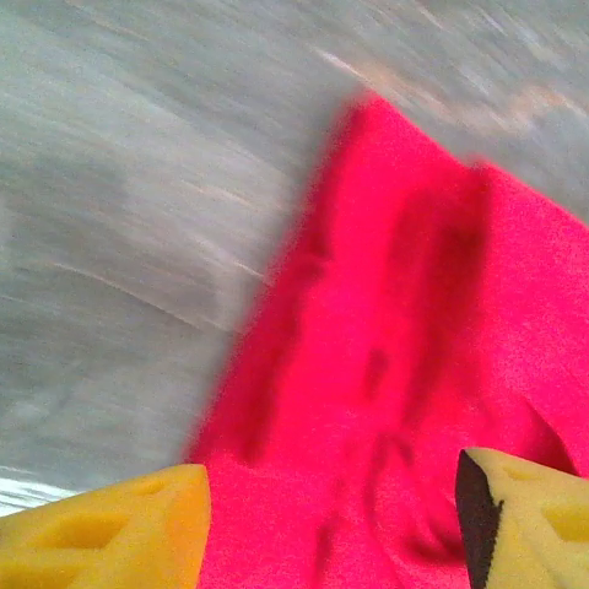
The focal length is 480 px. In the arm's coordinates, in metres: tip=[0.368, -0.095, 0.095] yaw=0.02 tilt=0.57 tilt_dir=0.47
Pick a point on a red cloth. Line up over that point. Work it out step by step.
Red cloth: at (442, 313)
Where the gripper would land: (210, 355)
Gap right in the image ~ 0.082 m
Gap up in the image ~ 0.007 m
Image right, in the arm's axes = (cos(yaw), sin(yaw)) = (cos(0.02), sin(0.02)) = (1.000, 0.020)
Image up, in the arm's axes = (-sin(yaw), cos(yaw)) = (-0.020, 1.000)
Move = gap right * image right + gap up * image up = 0.082 * (1.000, 0.020) + 0.007 * (-0.020, 1.000) = (0.082, 0.009) m
Target = tip + move = (0.368, -0.095) + (0.082, 0.009) = (0.450, -0.086) m
Length of the move = sqrt(0.082**2 + 0.009**2) = 0.082 m
Lined up to begin with (within 0.02 m)? 0.082 >= 0.02, so no
